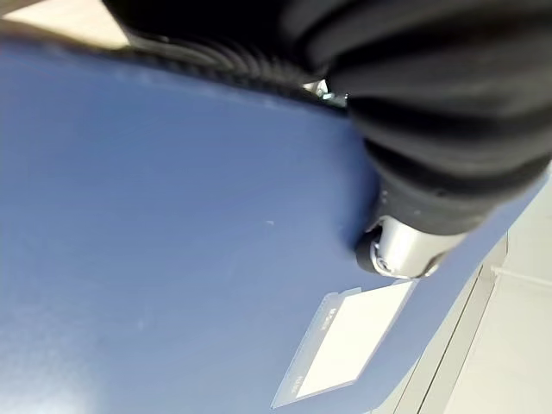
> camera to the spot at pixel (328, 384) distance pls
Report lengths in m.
0.159 m
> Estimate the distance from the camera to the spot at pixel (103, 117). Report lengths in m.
0.050 m
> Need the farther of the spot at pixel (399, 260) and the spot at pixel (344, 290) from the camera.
the spot at pixel (344, 290)
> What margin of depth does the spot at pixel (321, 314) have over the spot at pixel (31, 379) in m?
0.043 m
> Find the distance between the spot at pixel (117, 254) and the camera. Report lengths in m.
0.063 m
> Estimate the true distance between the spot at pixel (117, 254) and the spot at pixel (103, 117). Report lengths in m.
0.032 m
